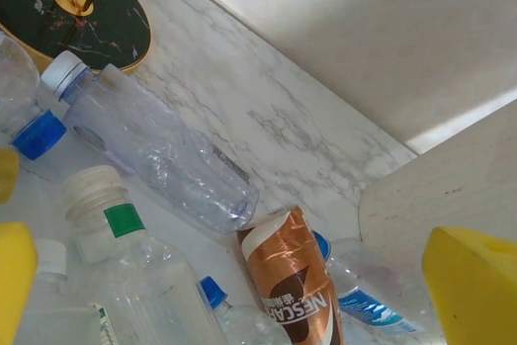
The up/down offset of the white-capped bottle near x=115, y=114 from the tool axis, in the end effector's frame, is 5.2 centimetres down.
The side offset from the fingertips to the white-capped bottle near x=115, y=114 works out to 8.0 centimetres to the left.
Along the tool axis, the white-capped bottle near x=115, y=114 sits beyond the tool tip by 16.6 centimetres.
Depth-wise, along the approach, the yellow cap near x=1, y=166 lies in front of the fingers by 9.2 centimetres.
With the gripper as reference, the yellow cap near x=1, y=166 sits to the left.
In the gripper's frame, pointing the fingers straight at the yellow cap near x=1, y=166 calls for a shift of 11.8 centimetres to the left and 4.4 centimetres down.
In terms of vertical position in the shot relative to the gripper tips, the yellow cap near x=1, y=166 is further up.
